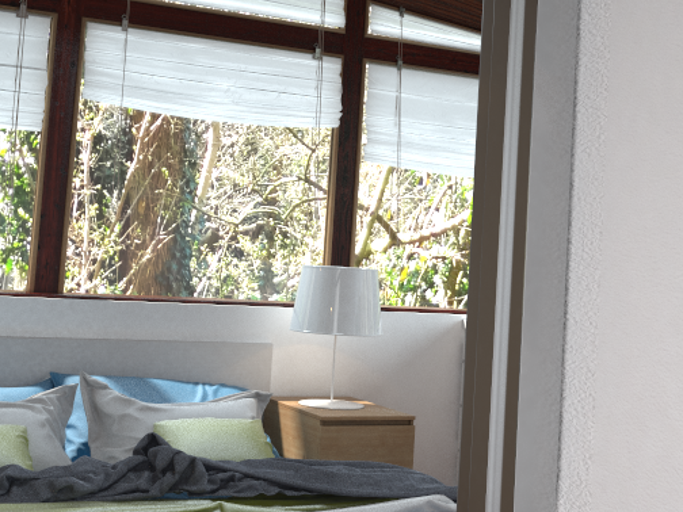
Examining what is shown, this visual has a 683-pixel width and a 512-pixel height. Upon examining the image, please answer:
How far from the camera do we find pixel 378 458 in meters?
4.87

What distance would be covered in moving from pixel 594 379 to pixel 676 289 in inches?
5.3

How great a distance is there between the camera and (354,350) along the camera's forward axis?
5518 mm

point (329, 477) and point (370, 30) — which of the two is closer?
point (329, 477)

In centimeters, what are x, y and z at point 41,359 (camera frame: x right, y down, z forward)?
(-121, 41, 486)

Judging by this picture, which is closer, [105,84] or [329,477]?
[329,477]

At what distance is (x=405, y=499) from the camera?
381 centimetres

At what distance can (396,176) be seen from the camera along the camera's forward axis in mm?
5751

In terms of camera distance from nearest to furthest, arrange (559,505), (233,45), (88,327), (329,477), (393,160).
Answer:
(559,505) < (329,477) < (88,327) < (233,45) < (393,160)

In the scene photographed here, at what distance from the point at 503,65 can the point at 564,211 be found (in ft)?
0.49

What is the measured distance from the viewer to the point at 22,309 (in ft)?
15.9

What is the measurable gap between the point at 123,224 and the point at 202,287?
46cm

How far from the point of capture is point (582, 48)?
1099 millimetres

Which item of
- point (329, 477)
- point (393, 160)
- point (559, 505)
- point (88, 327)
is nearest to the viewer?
point (559, 505)

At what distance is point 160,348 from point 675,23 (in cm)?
426

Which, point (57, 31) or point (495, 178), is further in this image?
point (57, 31)

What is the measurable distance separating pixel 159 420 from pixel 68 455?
1.31ft

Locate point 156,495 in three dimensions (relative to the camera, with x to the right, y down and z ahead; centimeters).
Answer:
(-56, 72, 369)

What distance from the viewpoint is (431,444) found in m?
5.71

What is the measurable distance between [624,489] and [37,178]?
4.29 meters

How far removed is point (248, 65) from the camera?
5.37 m

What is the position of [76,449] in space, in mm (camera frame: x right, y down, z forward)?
(-1000, 722, 4575)

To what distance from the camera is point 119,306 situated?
5.03 meters
